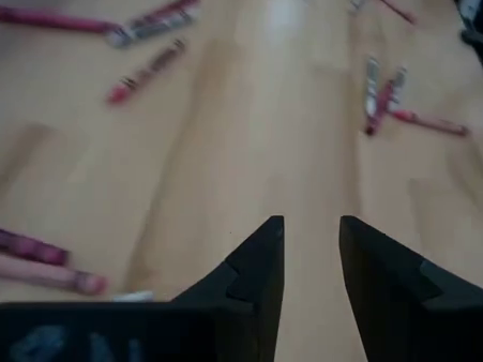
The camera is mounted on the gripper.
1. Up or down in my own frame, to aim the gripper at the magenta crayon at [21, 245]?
It's down in the gripper's frame.
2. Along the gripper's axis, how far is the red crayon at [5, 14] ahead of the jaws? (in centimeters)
Roughly 16.4 centimeters ahead of the tips.
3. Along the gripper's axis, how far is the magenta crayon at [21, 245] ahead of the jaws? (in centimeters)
Roughly 4.6 centimeters ahead of the tips.
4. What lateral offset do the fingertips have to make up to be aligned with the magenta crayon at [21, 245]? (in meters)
Best guess: 0.137 meters to the left.
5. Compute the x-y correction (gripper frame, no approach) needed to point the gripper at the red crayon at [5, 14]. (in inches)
Shift 8.1 inches to the left and 3.0 inches up.
